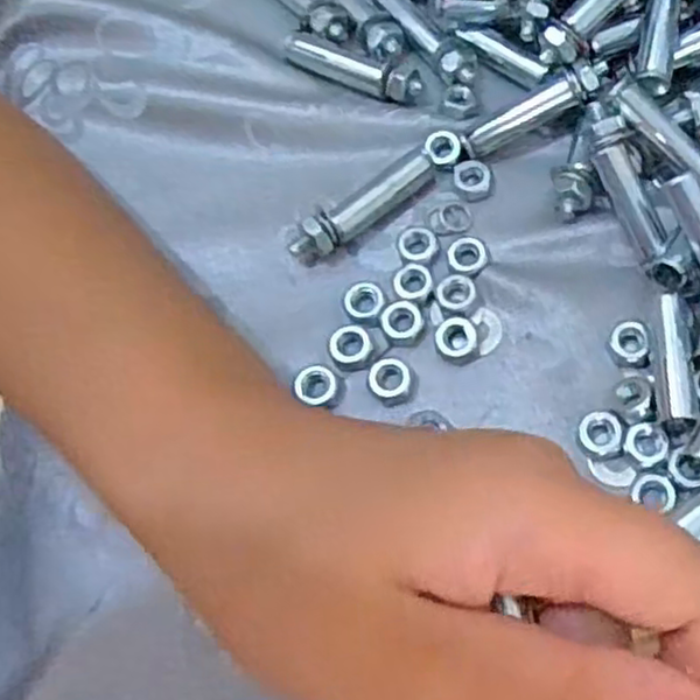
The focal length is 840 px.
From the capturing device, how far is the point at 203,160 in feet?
0.984

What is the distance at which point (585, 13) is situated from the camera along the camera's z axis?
0.258 meters

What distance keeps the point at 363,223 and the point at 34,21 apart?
15.6 cm

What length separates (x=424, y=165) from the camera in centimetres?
28.2

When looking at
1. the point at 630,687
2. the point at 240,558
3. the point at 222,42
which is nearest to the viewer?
the point at 630,687

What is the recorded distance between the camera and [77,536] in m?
0.266

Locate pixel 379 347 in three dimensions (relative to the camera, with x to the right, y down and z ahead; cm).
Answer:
(1.0, -0.2, 26.6)

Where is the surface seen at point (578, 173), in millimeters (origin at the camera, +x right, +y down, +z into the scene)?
(74, -58, 261)

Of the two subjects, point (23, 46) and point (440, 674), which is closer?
point (440, 674)

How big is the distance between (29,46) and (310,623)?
0.263m

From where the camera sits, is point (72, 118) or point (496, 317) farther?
point (72, 118)

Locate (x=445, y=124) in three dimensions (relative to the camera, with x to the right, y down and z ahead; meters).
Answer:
(0.033, -0.080, 0.286)

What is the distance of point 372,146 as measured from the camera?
28.9 centimetres

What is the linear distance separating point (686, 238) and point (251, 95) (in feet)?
0.529

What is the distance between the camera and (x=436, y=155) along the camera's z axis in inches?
11.18

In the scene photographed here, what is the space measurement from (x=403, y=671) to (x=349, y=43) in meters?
0.225

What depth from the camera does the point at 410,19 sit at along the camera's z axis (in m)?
0.299

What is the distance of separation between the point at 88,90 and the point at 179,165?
5.0 cm

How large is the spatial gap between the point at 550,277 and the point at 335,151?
87 millimetres

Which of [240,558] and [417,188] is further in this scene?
[417,188]

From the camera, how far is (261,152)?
0.972ft

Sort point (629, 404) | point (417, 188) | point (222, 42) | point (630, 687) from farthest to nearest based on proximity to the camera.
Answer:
point (222, 42) > point (417, 188) > point (629, 404) > point (630, 687)

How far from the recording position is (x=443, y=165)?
282 mm
